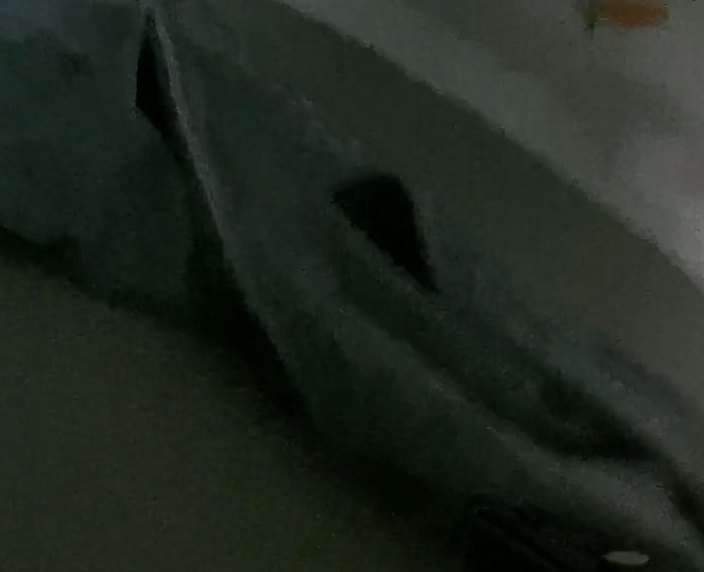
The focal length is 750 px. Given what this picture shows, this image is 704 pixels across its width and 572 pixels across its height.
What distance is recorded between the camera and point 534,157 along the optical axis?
61.3cm

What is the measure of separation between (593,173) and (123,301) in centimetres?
43.2

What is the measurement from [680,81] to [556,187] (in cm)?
13.9

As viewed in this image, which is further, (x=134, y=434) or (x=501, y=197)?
(x=501, y=197)

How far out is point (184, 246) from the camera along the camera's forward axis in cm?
35.5

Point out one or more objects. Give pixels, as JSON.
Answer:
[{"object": "blue denim garment", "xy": [56, 108]}]

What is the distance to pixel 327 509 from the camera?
0.323m

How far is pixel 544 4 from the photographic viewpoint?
1.831 feet

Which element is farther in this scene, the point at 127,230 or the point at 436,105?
the point at 436,105

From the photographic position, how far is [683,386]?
0.512 m

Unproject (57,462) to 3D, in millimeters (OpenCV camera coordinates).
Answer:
(-116, 71, 279)

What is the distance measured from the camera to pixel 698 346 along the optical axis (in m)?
0.557

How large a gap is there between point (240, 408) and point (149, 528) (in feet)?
0.243

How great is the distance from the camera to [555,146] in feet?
2.021

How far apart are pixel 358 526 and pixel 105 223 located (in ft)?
0.605

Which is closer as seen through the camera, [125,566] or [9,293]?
[125,566]

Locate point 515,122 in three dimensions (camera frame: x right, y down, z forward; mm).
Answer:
(139, -136, 613)

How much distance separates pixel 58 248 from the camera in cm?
34.2
